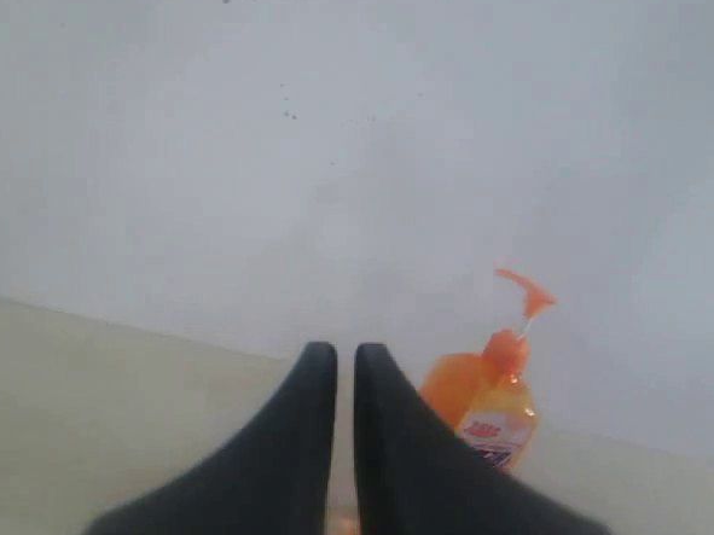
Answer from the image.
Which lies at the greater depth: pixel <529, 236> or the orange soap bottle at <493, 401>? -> pixel <529, 236>
